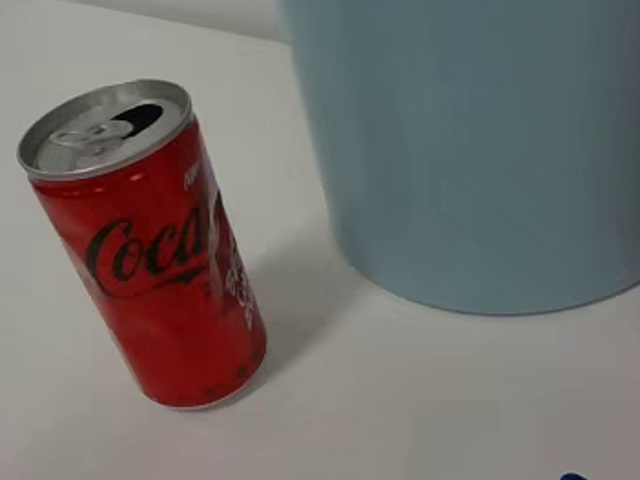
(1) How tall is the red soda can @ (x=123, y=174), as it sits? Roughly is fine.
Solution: 10cm
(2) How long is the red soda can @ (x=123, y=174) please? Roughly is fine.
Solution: 11cm
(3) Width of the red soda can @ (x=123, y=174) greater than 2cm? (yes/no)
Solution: yes
